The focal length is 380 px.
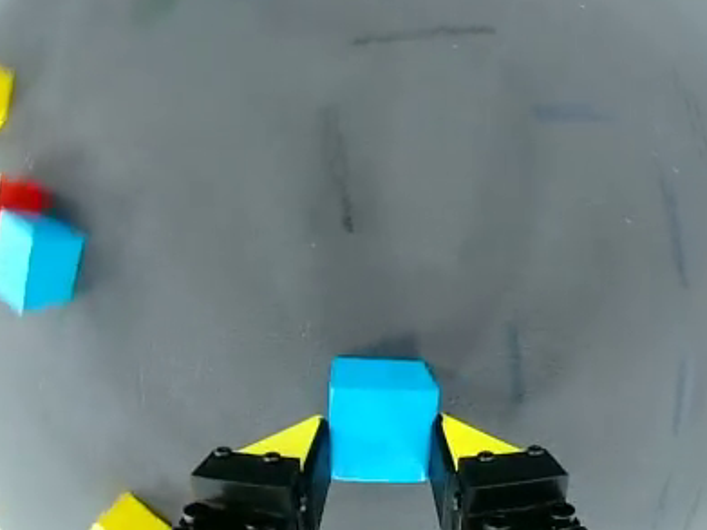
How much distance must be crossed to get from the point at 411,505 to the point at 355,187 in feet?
0.383

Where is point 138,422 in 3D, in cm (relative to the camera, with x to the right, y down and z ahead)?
(-9.0, 6.2, 12.9)

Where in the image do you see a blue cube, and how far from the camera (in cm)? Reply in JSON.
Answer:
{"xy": [380, 415], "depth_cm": 9.4}

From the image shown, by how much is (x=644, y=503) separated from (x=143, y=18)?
0.322m

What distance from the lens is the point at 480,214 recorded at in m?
0.118

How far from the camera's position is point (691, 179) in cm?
11.0

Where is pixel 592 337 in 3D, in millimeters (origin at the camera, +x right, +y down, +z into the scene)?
(85, 26, 116)

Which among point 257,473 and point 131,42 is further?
point 131,42

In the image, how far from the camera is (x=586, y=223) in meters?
0.115

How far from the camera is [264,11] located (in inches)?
4.80

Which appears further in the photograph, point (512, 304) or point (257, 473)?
point (512, 304)

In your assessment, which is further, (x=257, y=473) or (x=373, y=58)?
(x=373, y=58)

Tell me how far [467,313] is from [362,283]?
0.035 meters

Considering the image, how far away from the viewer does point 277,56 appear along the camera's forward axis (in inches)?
4.80

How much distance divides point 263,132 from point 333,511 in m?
0.140

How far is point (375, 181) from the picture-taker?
0.396ft

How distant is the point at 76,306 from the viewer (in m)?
0.130

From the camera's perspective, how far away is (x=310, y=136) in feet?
0.399
